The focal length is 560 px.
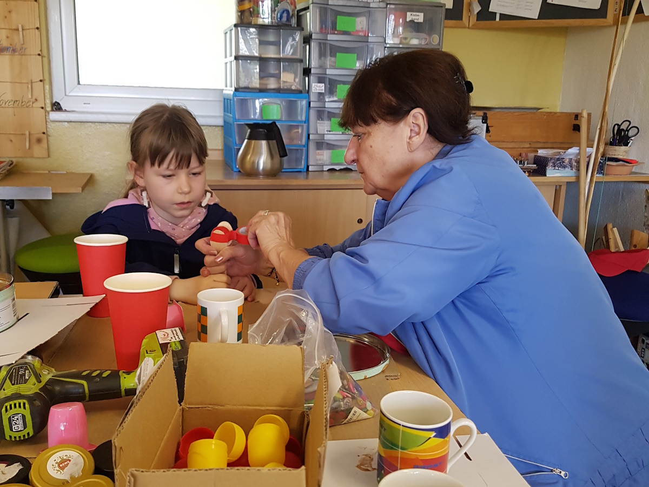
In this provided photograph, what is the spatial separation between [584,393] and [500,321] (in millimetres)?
213

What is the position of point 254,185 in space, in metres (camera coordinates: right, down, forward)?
(-0.31, -0.25, 2.46)

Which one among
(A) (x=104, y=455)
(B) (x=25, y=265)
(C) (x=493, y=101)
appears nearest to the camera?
(A) (x=104, y=455)

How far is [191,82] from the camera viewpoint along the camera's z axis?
122 inches

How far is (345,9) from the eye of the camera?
2.62 m

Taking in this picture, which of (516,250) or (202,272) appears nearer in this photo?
(516,250)

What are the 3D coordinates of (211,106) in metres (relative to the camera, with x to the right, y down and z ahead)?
(-0.62, -0.75, 3.09)

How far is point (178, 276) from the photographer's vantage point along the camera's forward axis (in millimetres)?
1597

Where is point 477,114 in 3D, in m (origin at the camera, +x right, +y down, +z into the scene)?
(0.80, -0.67, 2.93)

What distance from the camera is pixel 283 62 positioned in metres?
2.66

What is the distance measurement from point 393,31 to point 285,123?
69cm

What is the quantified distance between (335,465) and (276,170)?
2.00 meters

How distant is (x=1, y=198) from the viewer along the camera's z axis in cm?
238

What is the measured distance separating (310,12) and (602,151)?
161 cm

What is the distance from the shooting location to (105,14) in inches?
115

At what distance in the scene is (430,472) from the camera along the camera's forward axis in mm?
548

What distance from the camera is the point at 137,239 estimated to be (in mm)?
1631

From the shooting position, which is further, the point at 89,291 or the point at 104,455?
the point at 89,291

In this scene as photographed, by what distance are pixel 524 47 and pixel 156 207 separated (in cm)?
255

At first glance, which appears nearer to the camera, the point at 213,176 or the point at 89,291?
the point at 89,291

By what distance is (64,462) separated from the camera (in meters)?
0.58

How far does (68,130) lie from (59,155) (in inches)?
5.6

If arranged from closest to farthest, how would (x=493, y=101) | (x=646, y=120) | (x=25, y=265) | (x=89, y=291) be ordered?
(x=89, y=291) → (x=25, y=265) → (x=646, y=120) → (x=493, y=101)
